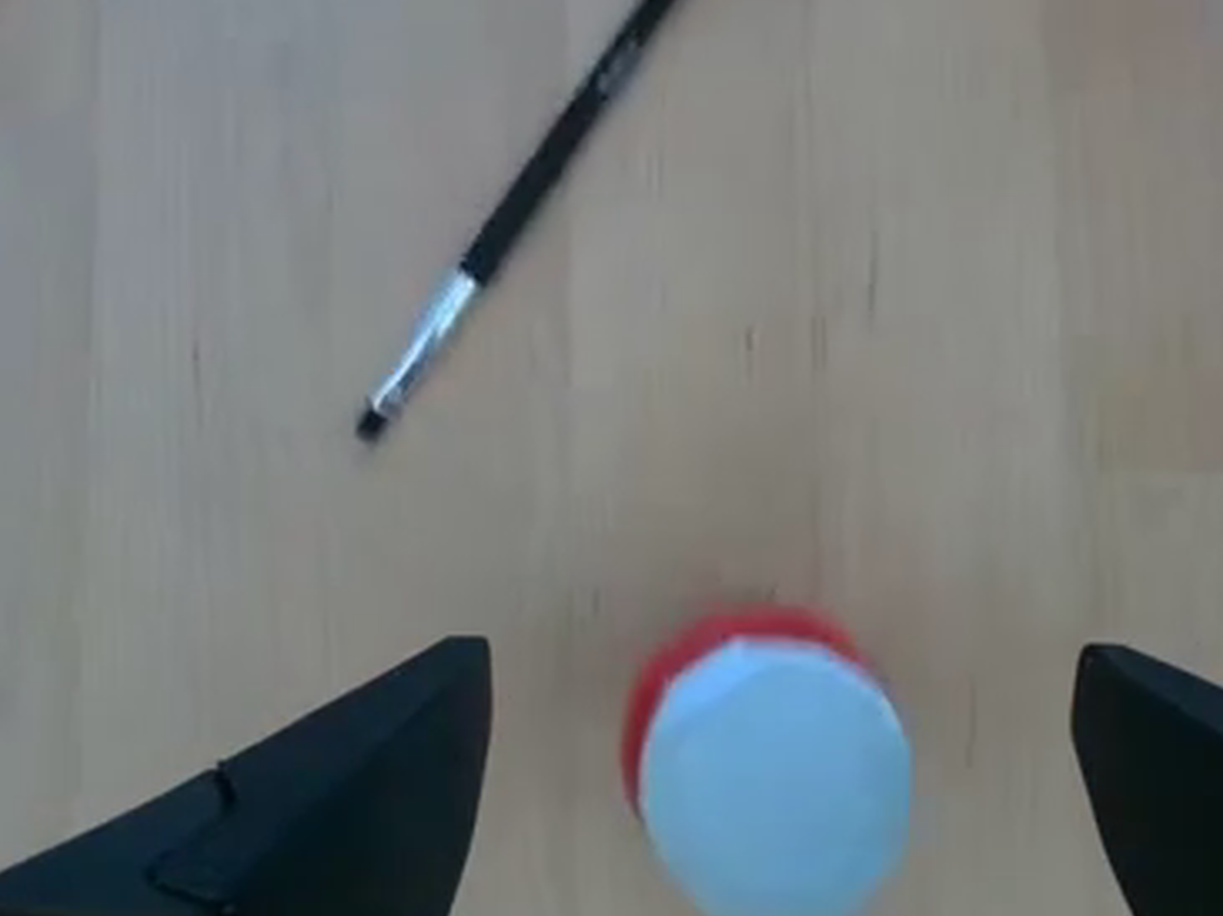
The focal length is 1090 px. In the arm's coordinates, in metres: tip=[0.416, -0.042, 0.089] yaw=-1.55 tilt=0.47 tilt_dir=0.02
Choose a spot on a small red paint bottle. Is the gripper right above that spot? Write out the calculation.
Small red paint bottle: pixel (760, 763)
Spot straight below the gripper: (778, 687)
Gap right in the picture ~ -0.002 m
Gap up in the picture ~ -0.007 m
Picture right, in the arm's axes = (cos(yaw), sin(yaw)) = (cos(-1.55), sin(-1.55)) = (0.021, -1.000)
Picture up, in the arm's axes = (-sin(yaw), cos(yaw)) = (1.000, 0.021)
Move = gap right * picture right + gap up * picture up = -0.002 * (0.021, -1.000) + (-0.007) * (1.000, 0.021) = (-0.007, 0.002) m
New position = tip + move = (0.416, -0.042) + (-0.007, 0.002) = (0.409, -0.040) m
Distance to move = sqrt((-0.007)**2 + 0.002**2) = 0.007 m
Lined up (within 0.02 m)? 0.007 < 0.02, so yes
